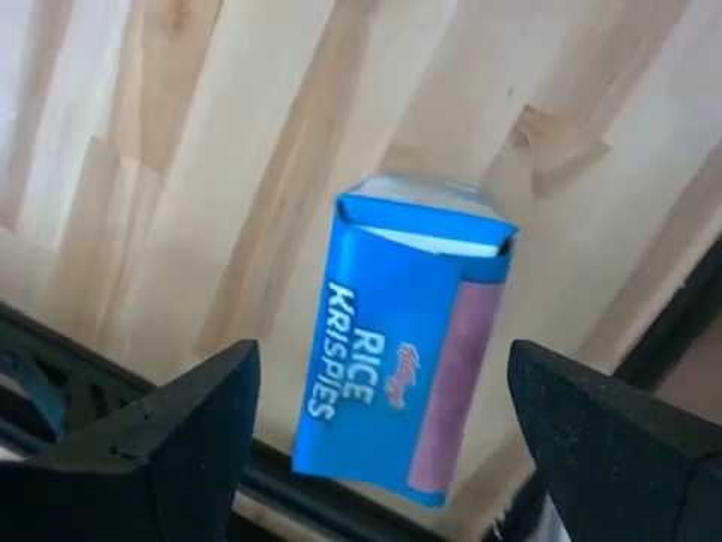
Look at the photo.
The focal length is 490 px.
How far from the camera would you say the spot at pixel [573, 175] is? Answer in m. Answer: 0.219 m, roughly.
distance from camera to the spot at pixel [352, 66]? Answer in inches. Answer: The spot at pixel [352, 66] sits about 8.5 in away.
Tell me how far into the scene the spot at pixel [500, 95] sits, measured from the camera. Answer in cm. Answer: It's 21.2 cm away.
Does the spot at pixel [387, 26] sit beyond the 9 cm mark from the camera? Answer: yes
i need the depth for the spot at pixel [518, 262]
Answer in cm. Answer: I'd say 23.2 cm.
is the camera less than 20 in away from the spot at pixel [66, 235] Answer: yes
